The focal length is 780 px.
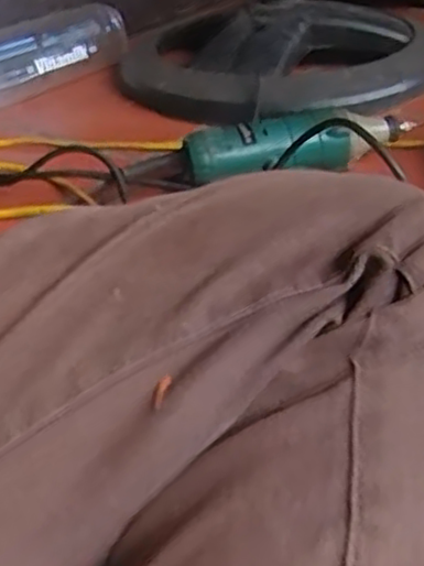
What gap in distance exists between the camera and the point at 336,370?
279mm

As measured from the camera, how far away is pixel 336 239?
0.31 meters

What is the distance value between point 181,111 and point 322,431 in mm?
657

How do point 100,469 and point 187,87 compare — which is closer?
point 100,469

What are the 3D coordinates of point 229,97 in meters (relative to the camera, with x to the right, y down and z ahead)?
(0.019, -0.204, 0.842)

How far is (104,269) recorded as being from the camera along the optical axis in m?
0.30

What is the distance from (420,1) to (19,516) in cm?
110.1

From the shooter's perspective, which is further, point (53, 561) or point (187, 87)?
point (187, 87)

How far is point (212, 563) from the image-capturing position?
250mm

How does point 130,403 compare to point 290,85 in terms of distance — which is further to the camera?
point 290,85

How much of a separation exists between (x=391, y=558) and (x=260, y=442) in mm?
54

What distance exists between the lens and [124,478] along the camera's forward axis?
270mm

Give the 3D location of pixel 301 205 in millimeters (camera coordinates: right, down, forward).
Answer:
(38, -33, 332)

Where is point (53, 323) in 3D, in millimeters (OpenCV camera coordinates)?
(-57, 14, 287)

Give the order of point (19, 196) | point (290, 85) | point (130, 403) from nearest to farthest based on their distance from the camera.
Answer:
1. point (130, 403)
2. point (19, 196)
3. point (290, 85)

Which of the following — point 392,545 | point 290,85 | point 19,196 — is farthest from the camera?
point 290,85

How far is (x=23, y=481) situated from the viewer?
0.871ft

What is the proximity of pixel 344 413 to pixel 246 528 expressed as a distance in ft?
0.16

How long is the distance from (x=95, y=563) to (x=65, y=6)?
846mm

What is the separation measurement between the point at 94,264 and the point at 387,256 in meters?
0.11

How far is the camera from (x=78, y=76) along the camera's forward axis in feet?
3.29

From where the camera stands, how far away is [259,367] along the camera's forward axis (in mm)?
281

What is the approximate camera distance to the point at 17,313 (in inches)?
11.37
